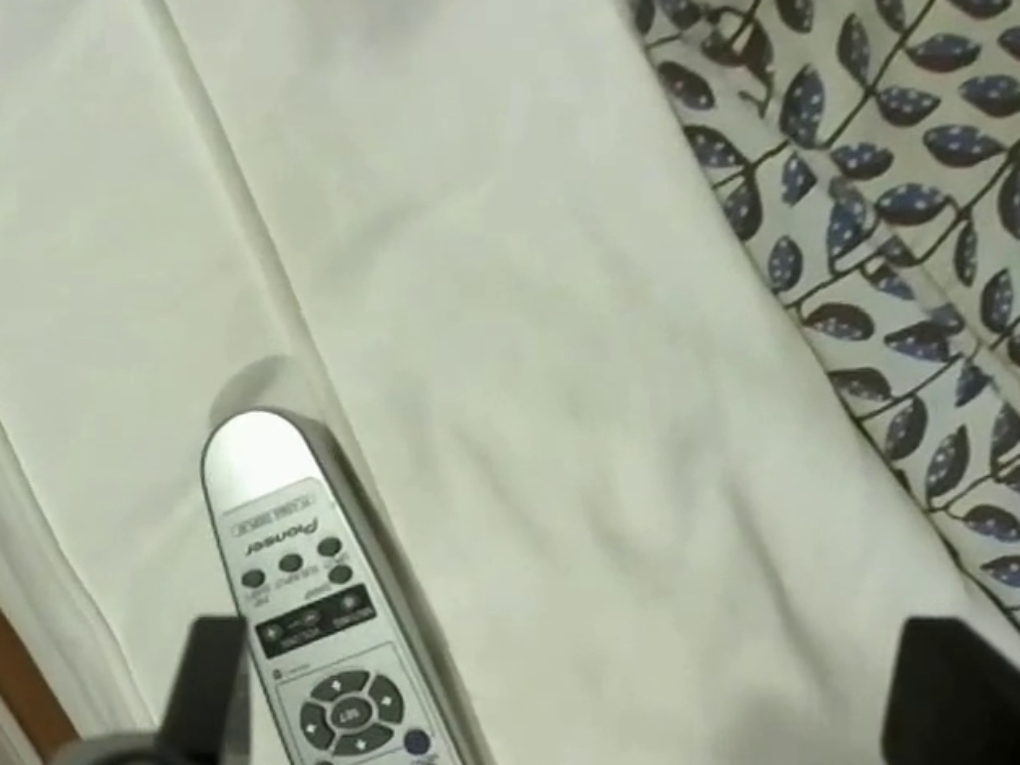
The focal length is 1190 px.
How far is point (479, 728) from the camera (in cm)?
34.1
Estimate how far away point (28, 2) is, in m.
0.354
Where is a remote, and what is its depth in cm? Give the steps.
Position in the image: (369, 720)
Edge pixels: (275, 716), (430, 653)
Span in the image = √((430 - 275)² + (716 - 653)²) = 167 px
Actual span ≈ 4.7 cm
Depth = focal length · actual span / span in the image = 1190 · 4.7 / 167 = 33.5 cm
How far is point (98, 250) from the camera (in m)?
0.358
